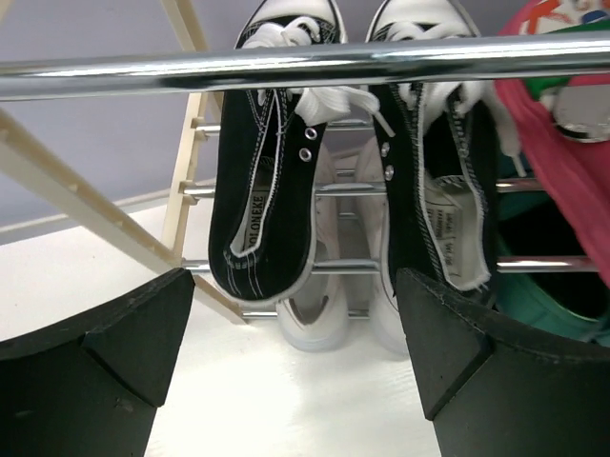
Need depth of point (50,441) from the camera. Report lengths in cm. approx. 7.2 centimetres
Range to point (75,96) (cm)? approx. 9.9 centimetres
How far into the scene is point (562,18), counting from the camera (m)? approx. 0.259 metres
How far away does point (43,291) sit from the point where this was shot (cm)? approx. 44.8 centimetres
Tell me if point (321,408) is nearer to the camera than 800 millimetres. yep
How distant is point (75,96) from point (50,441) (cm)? approx. 8.3 centimetres
